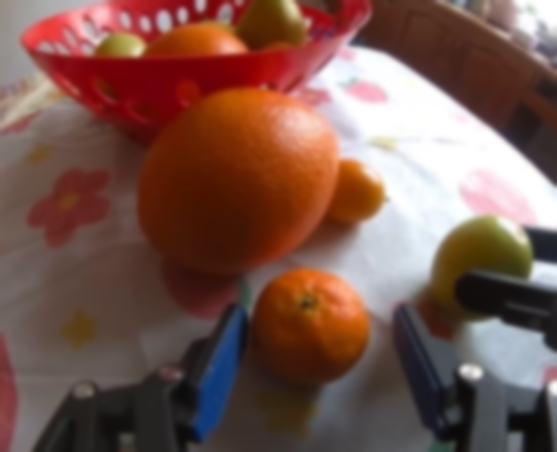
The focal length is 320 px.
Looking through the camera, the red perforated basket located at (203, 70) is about one hundred eighteen millimetres away.
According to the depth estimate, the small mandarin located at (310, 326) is one hundred two millimetres from the camera.
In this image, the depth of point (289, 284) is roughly one hundred twelve millimetres.
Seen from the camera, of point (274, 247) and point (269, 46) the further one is point (269, 46).
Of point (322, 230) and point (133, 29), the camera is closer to point (322, 230).
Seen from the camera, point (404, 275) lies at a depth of one hundred fifty-nine millimetres.
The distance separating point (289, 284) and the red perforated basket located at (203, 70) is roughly ninety-three millimetres.
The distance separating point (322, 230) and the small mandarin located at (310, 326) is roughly eighty millimetres.
